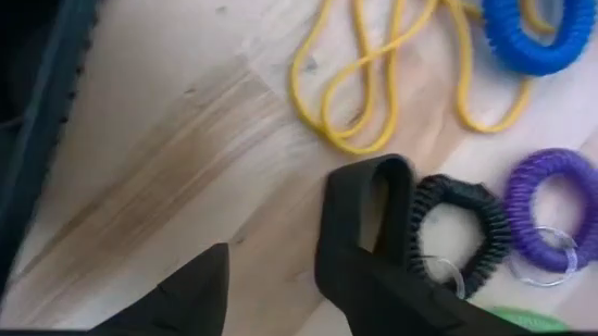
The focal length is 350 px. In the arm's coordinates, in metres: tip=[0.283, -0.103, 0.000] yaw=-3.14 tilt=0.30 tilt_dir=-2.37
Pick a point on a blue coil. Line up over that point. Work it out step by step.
Blue coil: at (534, 59)
Spot straight below the gripper: (273, 241)
Gap right in the picture ≈ 0.092 m
Gap up in the picture ≈ 0.064 m
Picture right, in the arm's axes = (cos(yaw), sin(yaw)) = (cos(-3.14), sin(-3.14)) = (-1.000, -0.002)
Picture up, in the arm's axes = (-sin(yaw), cos(yaw)) = (0.002, -1.000)
Move = gap right * picture right + gap up * picture up = 0.092 * (-1.000, -0.002) + 0.064 * (0.002, -1.000) = (-0.092, -0.064) m
New position = tip + move = (0.283, -0.103) + (-0.092, -0.064) = (0.191, -0.167) m
Length of the move = sqrt((-0.092)^2 + (-0.064)^2) = 0.112 m
Lined up before moving (within 0.02 m)? 0.112 >= 0.02, so no
